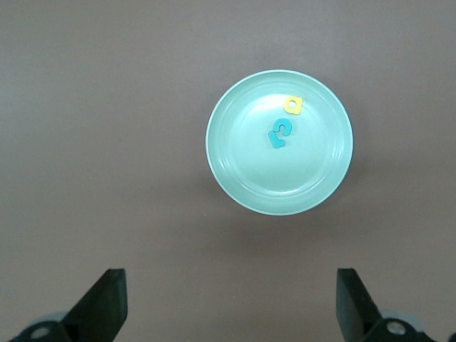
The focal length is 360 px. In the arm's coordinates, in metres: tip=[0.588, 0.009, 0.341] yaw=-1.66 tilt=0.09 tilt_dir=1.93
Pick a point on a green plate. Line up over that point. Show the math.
Green plate: at (280, 148)
Where the gripper would land: (268, 154)
Error right in the image: about 0.016 m
Error up in the image: about 0.007 m
Image right, in the arm's axes = (cos(yaw), sin(yaw)) = (cos(-1.66), sin(-1.66)) = (-0.089, -0.996)
Image up, in the arm's axes = (-sin(yaw), cos(yaw)) = (0.996, -0.089)
Move = error right * image right + error up * image up = 0.016 * (-0.089, -0.996) + 0.007 * (0.996, -0.089) = (0.006, -0.017) m
New position = tip + move = (0.588, 0.009) + (0.006, -0.017) = (0.594, -0.008) m
Distance to move = sqrt(0.006^2 + (-0.017)^2) = 0.018 m
Lined up already (within 0.02 m)? 0.018 < 0.02, so yes
